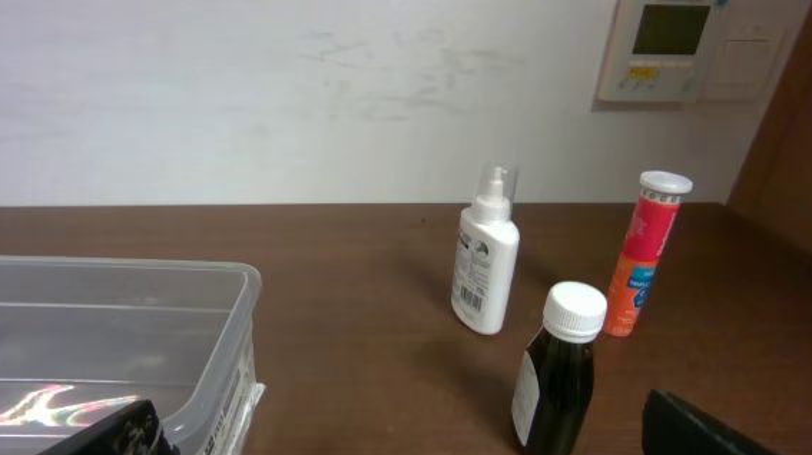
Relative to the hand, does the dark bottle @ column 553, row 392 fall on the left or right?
Right
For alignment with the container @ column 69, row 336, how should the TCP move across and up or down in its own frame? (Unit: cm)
Left by 21.1 cm, down by 10.7 cm
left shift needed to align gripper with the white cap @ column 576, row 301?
No
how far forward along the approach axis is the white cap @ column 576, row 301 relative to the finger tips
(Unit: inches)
Roughly 5.4 in
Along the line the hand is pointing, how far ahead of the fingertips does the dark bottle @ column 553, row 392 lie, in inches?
Roughly 5.1 in
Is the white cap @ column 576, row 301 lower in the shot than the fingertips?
No
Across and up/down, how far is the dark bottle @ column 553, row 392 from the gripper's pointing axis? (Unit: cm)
Right by 9.4 cm, down by 10.4 cm
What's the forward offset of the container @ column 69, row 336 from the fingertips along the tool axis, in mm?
Roughly 185 mm
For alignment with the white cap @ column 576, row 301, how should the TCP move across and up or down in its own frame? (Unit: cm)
Right by 9.9 cm, down by 5.0 cm
